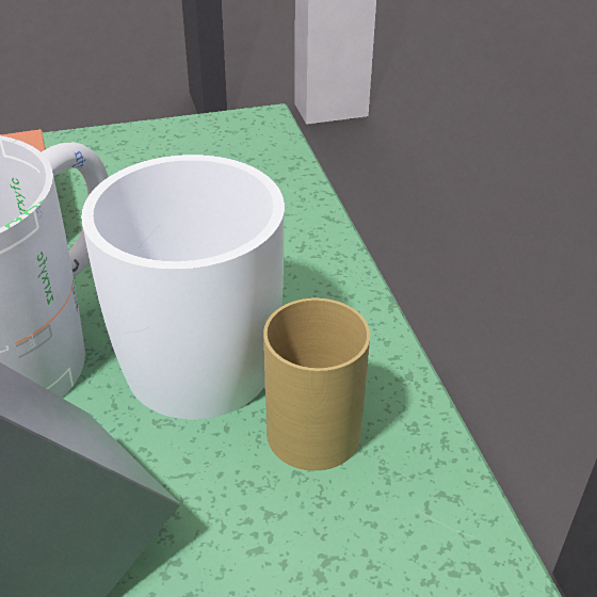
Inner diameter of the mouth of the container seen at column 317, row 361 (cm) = 3 cm
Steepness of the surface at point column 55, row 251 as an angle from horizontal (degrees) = 89 degrees
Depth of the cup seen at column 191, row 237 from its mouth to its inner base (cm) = 7 cm
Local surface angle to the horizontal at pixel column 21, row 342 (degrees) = 88 degrees
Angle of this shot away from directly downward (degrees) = 50 degrees
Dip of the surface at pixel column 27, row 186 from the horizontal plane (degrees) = 90 degrees
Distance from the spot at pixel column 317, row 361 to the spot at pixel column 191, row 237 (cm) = 7 cm
